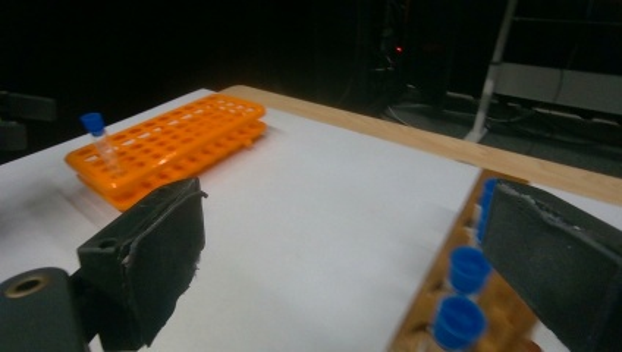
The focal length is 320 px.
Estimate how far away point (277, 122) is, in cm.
54.0
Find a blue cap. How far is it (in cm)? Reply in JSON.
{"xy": [458, 326], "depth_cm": 11.2}
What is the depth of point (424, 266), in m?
0.285
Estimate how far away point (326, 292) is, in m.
0.269
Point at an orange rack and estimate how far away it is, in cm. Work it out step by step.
Pixel: (167, 148)
Endpoints: (88, 184), (264, 111)
Size in pixels = sqrt((264 - 88)**2 + (184 - 111)**2) = 191 px
Actual size ~ 24.0 cm
Depth = focal length * actual size / size in pixels = 320 * 24.0 / 191 = 40.2 cm
